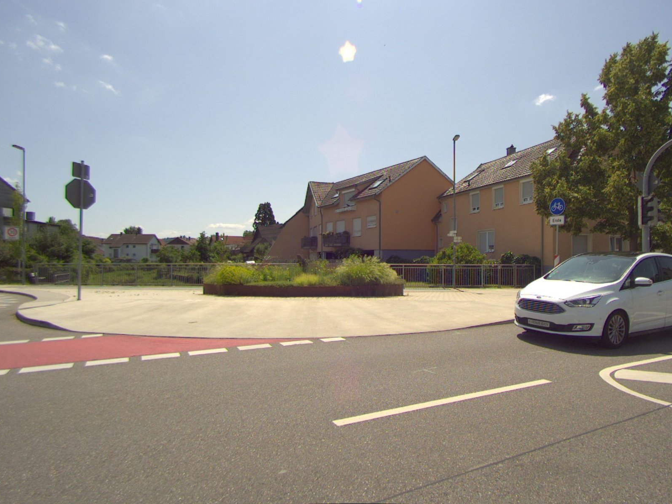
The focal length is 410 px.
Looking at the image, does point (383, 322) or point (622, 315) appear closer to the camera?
point (622, 315)

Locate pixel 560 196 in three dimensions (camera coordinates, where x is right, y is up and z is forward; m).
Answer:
(9.41, 2.24, 16.81)

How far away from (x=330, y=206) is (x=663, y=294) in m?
35.2

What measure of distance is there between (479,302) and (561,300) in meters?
3.87

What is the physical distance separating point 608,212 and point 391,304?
502 inches

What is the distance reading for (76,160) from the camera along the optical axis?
13611 mm

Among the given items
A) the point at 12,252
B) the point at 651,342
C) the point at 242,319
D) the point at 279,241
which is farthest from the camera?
the point at 279,241

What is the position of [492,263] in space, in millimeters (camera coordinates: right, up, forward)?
(8956, -648, 23203)

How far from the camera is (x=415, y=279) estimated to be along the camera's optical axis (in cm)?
2768

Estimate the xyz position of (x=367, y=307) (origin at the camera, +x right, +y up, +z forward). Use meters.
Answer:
(0.85, -1.40, 10.89)

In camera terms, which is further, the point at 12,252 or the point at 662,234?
the point at 12,252

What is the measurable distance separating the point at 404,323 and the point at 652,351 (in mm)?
4237

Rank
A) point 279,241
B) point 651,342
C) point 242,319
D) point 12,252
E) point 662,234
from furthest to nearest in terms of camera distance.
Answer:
point 279,241 > point 12,252 > point 662,234 > point 242,319 > point 651,342

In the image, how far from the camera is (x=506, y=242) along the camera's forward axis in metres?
27.0

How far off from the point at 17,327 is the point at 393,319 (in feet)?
24.7

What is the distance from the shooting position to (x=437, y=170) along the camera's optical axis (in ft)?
117

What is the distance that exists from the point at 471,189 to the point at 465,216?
2052mm

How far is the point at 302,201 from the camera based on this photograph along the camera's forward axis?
166 ft

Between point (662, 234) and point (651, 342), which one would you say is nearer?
point (651, 342)

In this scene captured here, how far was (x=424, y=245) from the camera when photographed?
116 ft

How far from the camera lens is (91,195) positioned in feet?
45.5

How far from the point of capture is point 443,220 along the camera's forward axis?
3394 centimetres

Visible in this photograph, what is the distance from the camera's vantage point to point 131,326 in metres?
8.16
